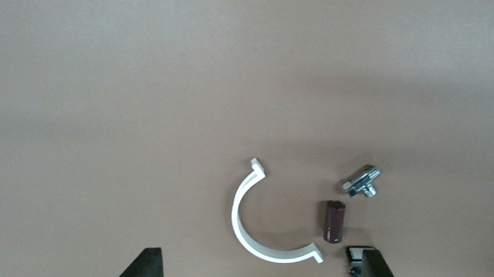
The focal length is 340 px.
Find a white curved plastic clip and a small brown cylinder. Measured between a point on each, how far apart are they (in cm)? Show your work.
White curved plastic clip: pixel (283, 257), depth ≈ 54.3 cm
Small brown cylinder: pixel (334, 207), depth ≈ 51.9 cm
Gap in the image plane ≈ 11.5 cm
Depth gap = 54.3 − 51.9 = 2.4 cm
Total distance = √(gap in the image plane² + depth gap²) = √(11.5² + 2.4²) = 11.7 cm
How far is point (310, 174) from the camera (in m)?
0.53
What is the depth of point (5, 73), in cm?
46.2
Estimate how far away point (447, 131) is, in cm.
51.7
